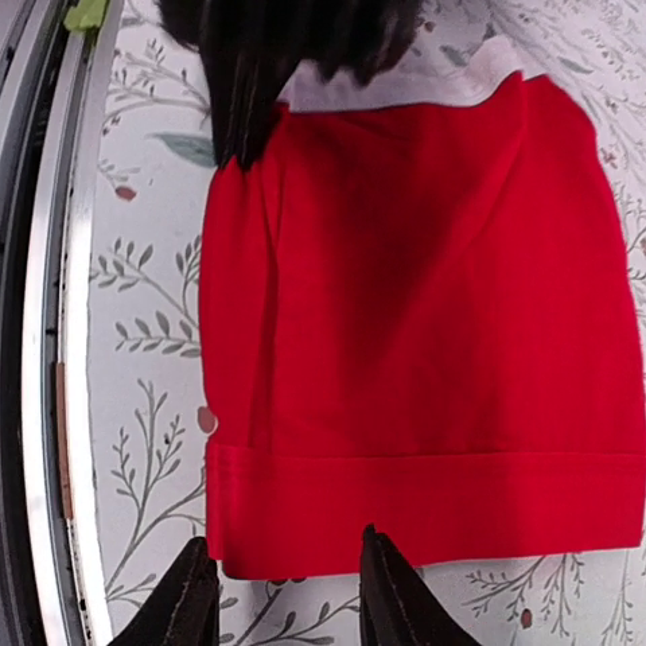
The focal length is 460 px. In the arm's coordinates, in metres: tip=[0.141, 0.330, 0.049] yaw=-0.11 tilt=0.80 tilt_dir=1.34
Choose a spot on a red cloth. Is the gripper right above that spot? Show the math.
Red cloth: pixel (421, 355)
Where the gripper would land: (274, 539)
Gap right in the picture ~ 0.048 m
Gap up in the picture ~ 0.056 m
Picture right, in the arm's axes = (cos(yaw), sin(yaw)) = (cos(-0.11), sin(-0.11)) = (0.994, -0.110)
Picture up, in the arm's axes = (-sin(yaw), cos(yaw)) = (0.110, 0.994)
Move = gap right * picture right + gap up * picture up = 0.048 * (0.994, -0.110) + 0.056 * (0.110, 0.994) = (0.054, 0.050) m
New position = tip + move = (0.141, 0.330) + (0.054, 0.050) = (0.195, 0.380) m
Length of the move = sqrt(0.054**2 + 0.050**2) = 0.074 m
Lined up (within 0.02 m)? 0.074 >= 0.02, so no
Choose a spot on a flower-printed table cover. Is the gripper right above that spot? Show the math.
Flower-printed table cover: pixel (604, 47)
Where the gripper would land: (274, 539)
Gap right in the picture ~ 0.267 m
Gap up in the picture ~ 0.306 m
Picture right, in the arm's axes = (cos(yaw), sin(yaw)) = (cos(-0.11), sin(-0.11)) = (0.994, -0.110)
Picture up, in the arm's axes = (-sin(yaw), cos(yaw)) = (0.110, 0.994)
Move = gap right * picture right + gap up * picture up = 0.267 * (0.994, -0.110) + 0.306 * (0.110, 0.994) = (0.299, 0.275) m
New position = tip + move = (0.141, 0.330) + (0.299, 0.275) = (0.440, 0.605) m
Length of the move = sqrt(0.299**2 + 0.275**2) = 0.406 m
Lined up (within 0.02 m)? 0.406 >= 0.02, so no
